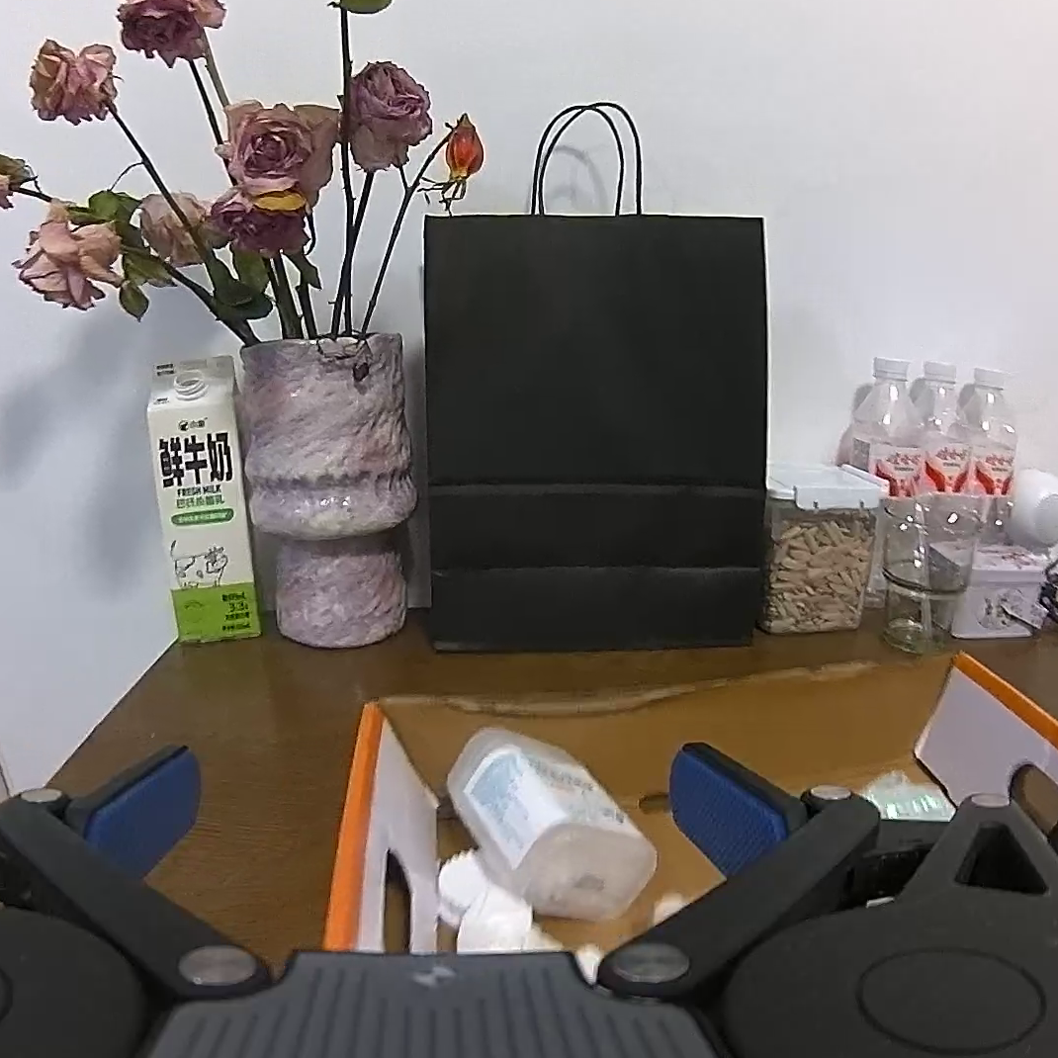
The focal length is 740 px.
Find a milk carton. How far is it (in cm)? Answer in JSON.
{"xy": [197, 457], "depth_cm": 57.9}
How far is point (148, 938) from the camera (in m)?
0.063
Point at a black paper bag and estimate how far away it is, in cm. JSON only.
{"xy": [592, 354], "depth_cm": 52.1}
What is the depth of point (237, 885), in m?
0.332
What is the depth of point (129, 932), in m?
0.063
